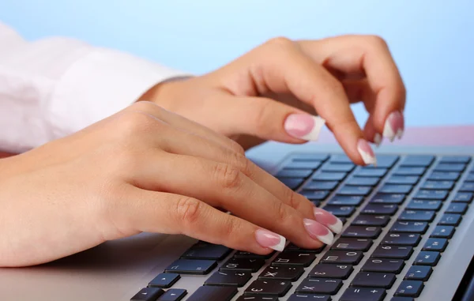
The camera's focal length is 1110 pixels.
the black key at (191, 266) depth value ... 444 millimetres
